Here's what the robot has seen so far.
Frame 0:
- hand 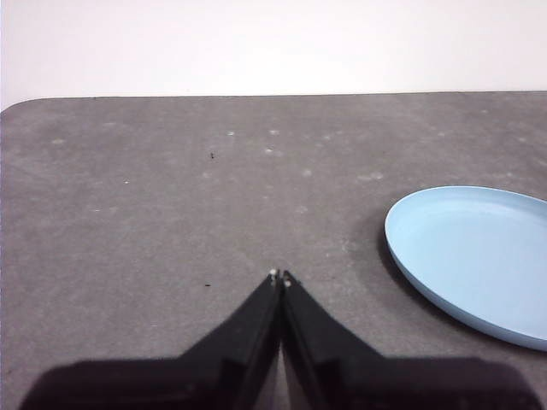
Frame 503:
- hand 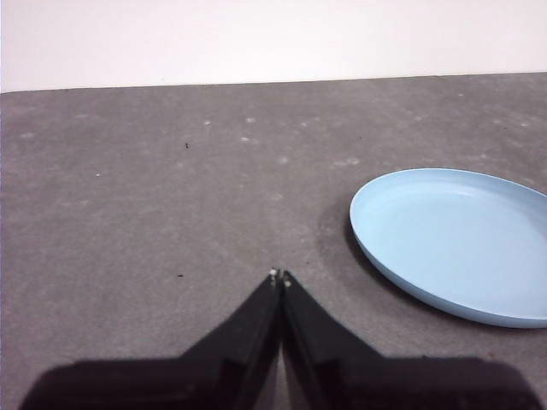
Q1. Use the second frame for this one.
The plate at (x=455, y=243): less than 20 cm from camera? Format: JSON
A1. {"answer": false}

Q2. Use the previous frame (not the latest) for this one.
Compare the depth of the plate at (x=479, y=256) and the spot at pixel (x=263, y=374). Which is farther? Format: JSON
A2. {"answer": "plate at (x=479, y=256)"}

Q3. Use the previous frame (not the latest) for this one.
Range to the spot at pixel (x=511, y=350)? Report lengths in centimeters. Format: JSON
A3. {"answer_cm": 25.9}

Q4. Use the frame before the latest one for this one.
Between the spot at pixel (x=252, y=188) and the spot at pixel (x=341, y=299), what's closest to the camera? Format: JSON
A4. {"answer": "spot at pixel (x=341, y=299)"}

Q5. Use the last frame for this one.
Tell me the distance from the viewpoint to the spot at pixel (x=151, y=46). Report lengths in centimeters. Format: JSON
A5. {"answer_cm": 68.4}

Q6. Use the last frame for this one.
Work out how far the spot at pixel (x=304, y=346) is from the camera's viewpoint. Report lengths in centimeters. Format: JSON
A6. {"answer_cm": 8.3}

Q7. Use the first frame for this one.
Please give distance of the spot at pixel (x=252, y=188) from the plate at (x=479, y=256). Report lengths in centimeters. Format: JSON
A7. {"answer_cm": 23.6}

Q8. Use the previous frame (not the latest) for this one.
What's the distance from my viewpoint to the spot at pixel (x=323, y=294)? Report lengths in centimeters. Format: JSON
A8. {"answer_cm": 29.7}

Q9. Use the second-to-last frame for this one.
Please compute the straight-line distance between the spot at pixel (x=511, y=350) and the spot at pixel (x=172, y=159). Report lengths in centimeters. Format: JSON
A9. {"answer_cm": 40.5}

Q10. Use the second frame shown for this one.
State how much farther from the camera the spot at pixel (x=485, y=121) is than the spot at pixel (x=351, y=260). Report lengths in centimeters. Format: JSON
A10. {"answer_cm": 27.9}

